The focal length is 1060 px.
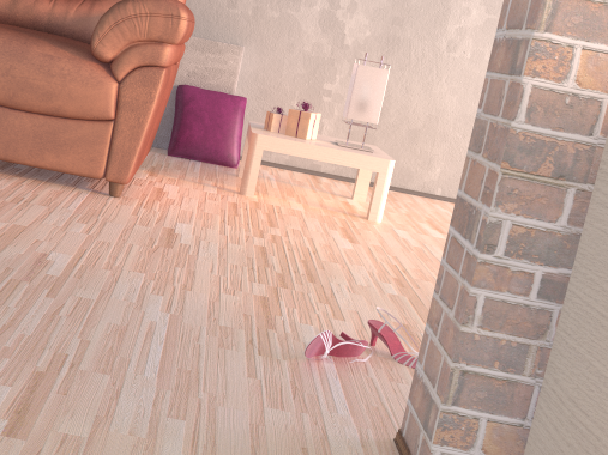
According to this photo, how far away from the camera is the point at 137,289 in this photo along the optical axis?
2.30m

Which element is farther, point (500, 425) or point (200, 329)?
point (200, 329)

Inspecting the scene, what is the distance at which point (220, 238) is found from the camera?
306cm

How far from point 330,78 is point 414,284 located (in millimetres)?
2221

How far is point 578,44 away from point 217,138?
3.36 metres

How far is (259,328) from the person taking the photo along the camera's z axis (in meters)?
2.21

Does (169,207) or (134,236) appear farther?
(169,207)

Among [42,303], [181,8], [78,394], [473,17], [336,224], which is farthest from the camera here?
[473,17]

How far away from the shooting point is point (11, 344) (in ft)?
5.78

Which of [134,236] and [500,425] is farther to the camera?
[134,236]

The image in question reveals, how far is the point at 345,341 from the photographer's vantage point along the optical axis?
2108 millimetres

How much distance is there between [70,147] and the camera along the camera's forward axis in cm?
330

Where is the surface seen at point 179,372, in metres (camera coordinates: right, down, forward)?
(-0.21, 0.25, 1.81)

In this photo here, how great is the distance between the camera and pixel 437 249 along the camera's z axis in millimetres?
3702

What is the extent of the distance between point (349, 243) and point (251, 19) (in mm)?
1886

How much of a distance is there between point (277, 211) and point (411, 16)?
5.46 feet

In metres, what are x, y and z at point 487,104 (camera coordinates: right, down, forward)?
(0.27, -0.18, 1.59)

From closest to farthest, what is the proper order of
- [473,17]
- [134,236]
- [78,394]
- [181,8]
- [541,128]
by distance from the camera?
[541,128] → [78,394] → [134,236] → [181,8] → [473,17]

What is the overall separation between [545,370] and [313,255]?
164 cm

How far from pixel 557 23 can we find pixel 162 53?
79.2 inches

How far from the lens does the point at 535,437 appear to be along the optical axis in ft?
4.71

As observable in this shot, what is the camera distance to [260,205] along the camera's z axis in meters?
3.84

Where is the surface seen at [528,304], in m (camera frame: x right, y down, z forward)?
(0.30, 0.11, 1.49)
